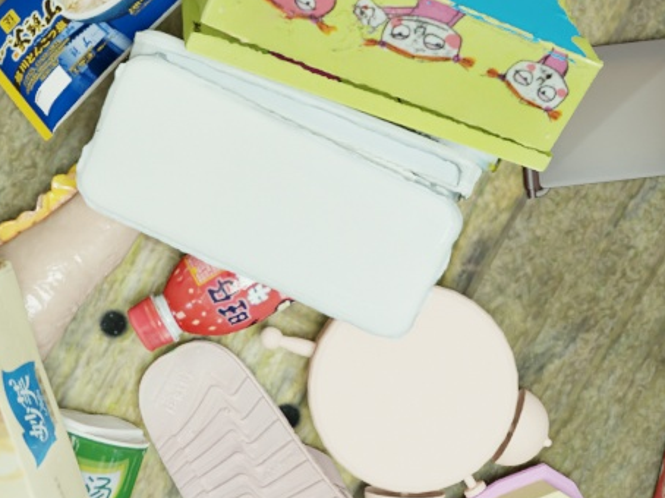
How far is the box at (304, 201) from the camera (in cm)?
77.3
